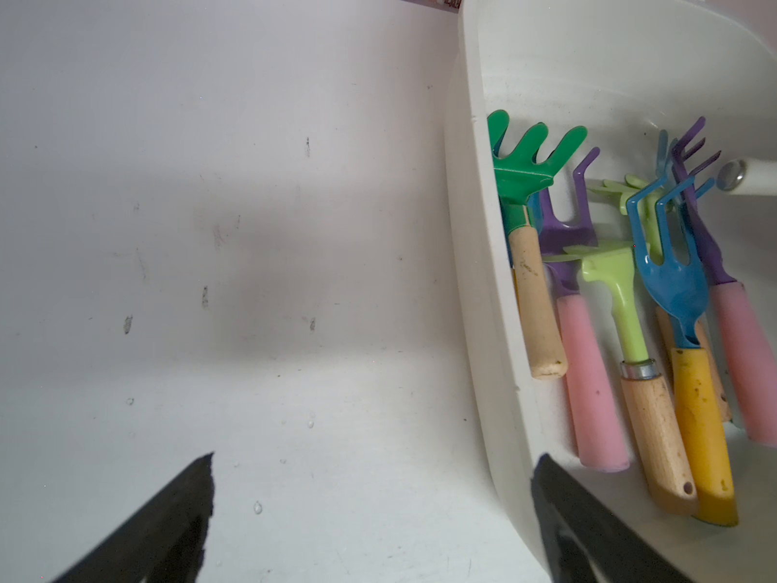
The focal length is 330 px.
TCP correction for the white storage box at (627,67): Right 214 mm; up 117 mm.
the white storage box approach-axis distance ahead of gripper: 260 mm.
